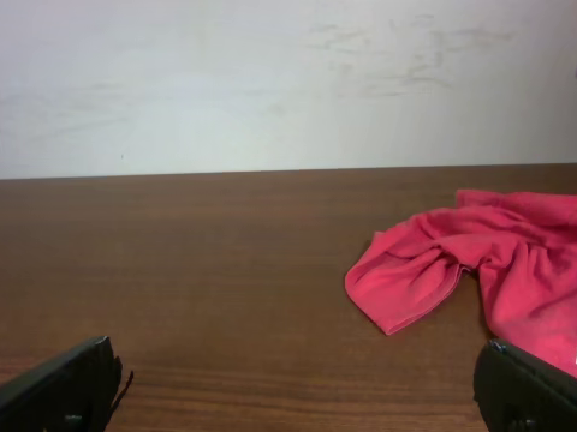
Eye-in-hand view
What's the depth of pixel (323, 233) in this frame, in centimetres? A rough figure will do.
46 centimetres

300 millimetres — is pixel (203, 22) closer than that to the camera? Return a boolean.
false

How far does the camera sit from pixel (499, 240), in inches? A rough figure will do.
14 inches

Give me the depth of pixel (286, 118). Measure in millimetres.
589 millimetres

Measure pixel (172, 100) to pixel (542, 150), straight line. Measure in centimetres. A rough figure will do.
57 centimetres

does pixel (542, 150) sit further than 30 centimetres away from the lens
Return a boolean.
true

